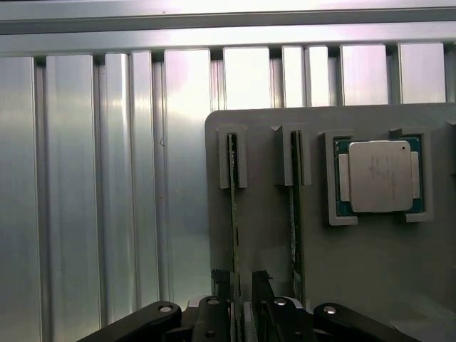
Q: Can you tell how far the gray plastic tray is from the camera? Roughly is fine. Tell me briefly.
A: It's roughly 18 cm from the lens.
